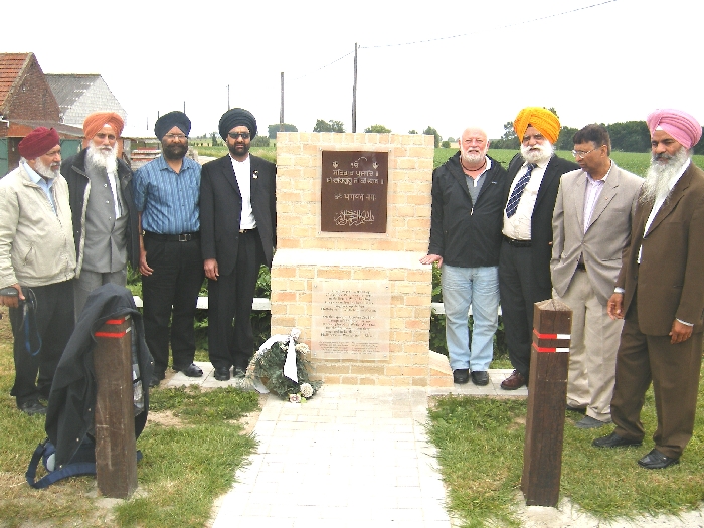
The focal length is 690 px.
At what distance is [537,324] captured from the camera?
368 centimetres

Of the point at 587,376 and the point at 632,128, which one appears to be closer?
the point at 587,376

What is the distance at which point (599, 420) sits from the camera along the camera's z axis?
491 cm

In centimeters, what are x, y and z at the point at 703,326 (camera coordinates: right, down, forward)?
(204, 36, 403)

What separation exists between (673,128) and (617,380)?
162 cm

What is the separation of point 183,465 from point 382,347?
2.06m

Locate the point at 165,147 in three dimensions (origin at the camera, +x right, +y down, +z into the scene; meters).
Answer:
(-1.48, -0.93, 5.52)

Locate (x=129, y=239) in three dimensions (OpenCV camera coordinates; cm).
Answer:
(-172, -19, 536)

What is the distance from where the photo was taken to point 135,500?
370 cm

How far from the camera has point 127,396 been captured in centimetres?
373

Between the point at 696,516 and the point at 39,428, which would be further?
the point at 39,428

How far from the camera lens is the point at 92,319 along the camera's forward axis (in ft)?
11.7

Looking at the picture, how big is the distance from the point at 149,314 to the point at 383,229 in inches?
80.1

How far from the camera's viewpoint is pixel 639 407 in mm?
4453

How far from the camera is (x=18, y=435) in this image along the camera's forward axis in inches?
177

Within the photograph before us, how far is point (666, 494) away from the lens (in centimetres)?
388

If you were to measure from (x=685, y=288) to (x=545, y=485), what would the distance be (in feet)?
4.55

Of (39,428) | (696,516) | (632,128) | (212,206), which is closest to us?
(696,516)

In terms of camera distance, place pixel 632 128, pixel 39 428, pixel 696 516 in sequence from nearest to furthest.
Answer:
pixel 696 516, pixel 39 428, pixel 632 128

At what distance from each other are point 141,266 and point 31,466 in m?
1.94

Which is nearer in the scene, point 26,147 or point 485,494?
point 485,494

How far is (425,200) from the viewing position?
5.63 m

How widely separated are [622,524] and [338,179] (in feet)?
10.6
